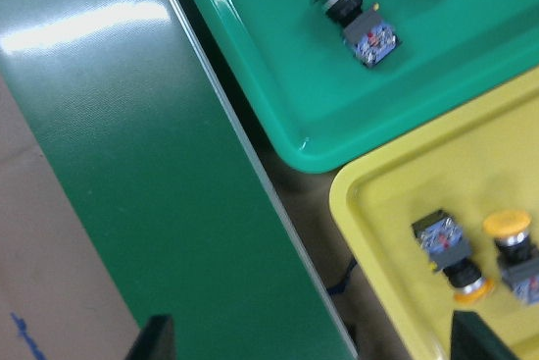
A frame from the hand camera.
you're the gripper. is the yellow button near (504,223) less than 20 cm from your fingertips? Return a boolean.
false
